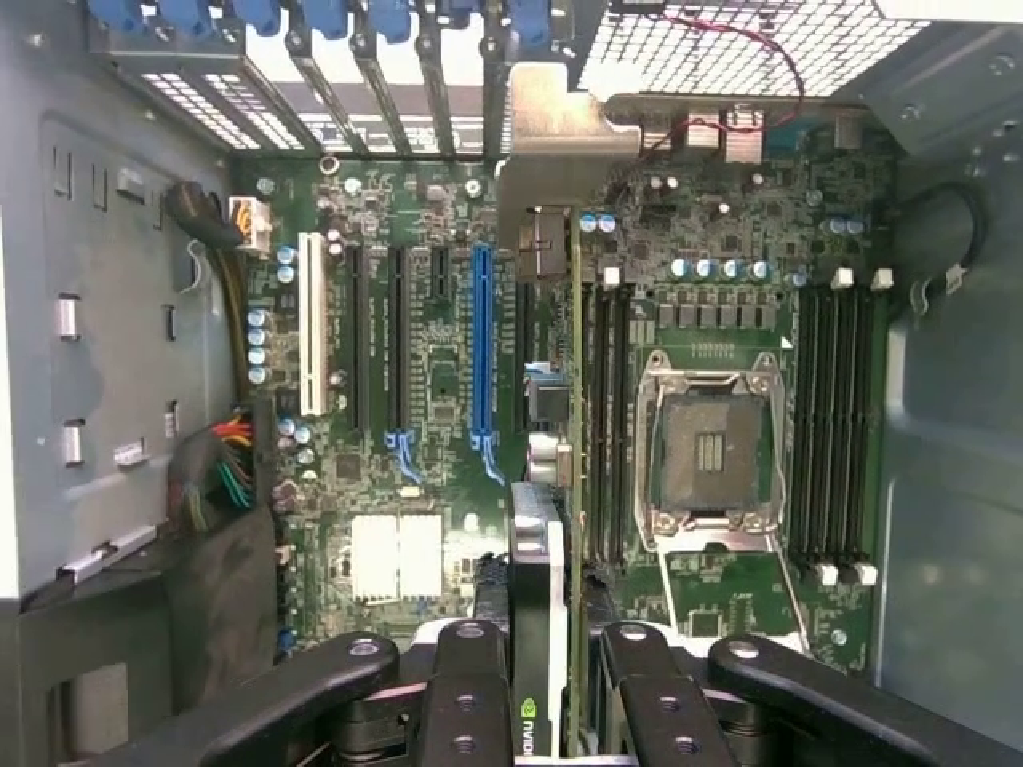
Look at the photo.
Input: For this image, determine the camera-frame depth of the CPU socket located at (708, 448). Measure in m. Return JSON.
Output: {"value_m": 0.320}
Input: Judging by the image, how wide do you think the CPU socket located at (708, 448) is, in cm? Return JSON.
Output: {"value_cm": 7.6}
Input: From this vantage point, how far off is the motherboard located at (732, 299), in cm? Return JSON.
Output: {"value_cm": 31.5}
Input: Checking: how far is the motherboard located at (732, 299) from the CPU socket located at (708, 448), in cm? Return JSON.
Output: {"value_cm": 7.6}
